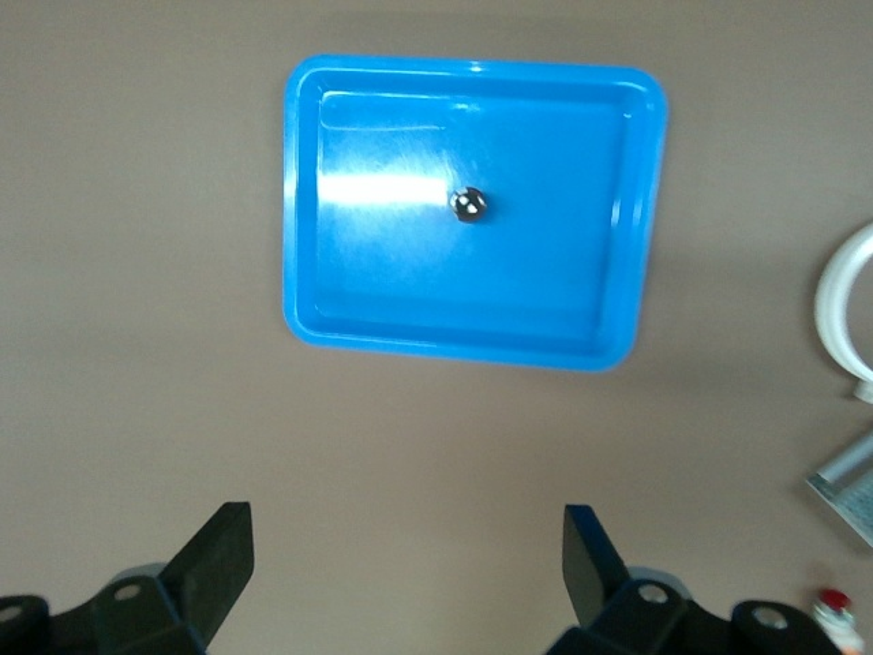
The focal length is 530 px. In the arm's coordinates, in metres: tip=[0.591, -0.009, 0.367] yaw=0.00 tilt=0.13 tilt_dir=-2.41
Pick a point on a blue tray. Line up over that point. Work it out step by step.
Blue tray: at (528, 279)
Going straight down, the gripper lands at: (466, 331)
Gap right in the image ≈ 0.060 m
Gap up in the image ≈ 0.052 m
Image right, in the arm's axes = (cos(yaw), sin(yaw)) = (cos(0.00), sin(0.00)) = (1.000, 0.000)
Image up, in the arm's axes = (-sin(yaw), cos(yaw)) = (0.000, 1.000)
Move = gap right × image right + gap up × image up = 0.060 × (1.000, 0.000) + 0.052 × (0.000, 1.000) = (0.060, 0.052) m
New position = tip + move = (0.591, -0.009) + (0.060, 0.052) = (0.651, 0.043) m
Distance to move = √(0.060² + 0.052²) = 0.079 m
Lined up before the move (within 0.02 m)? 0.079 ≥ 0.02, so no
